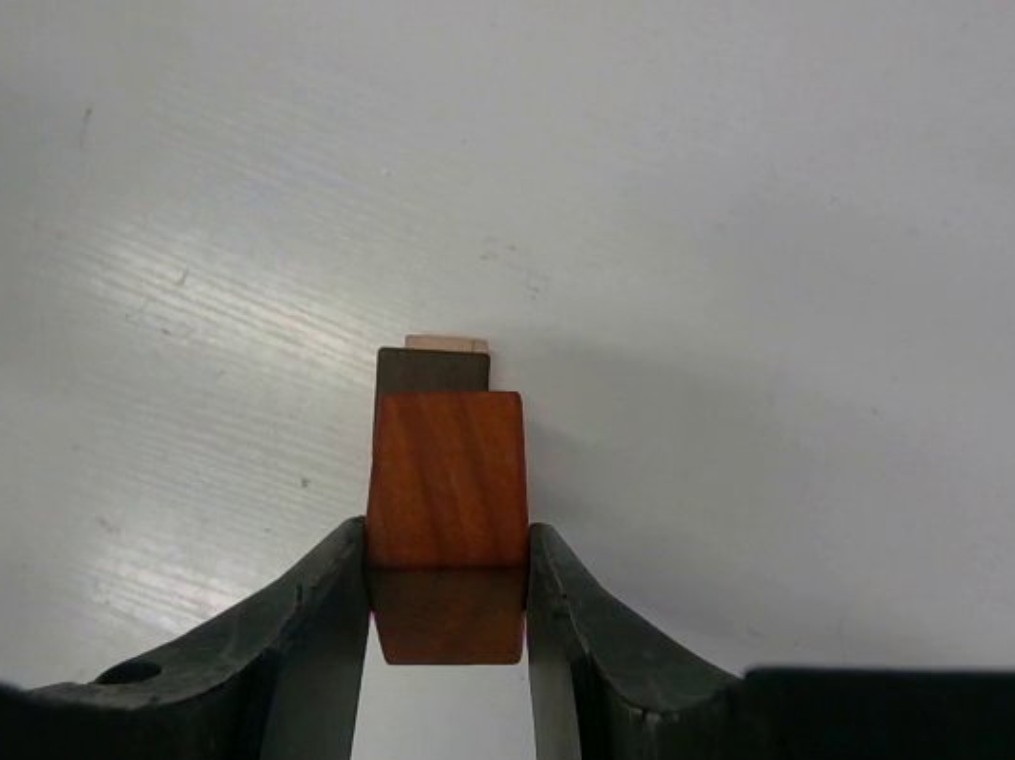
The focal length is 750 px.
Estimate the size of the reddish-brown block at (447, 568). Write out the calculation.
True size ≈ 5.8 cm
Opposite edges: (447, 394), (447, 664)
Size in pixels = 664 - 394 = 270 px
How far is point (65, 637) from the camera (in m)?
0.280
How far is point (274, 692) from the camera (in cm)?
7.9
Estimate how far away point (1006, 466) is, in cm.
28.8
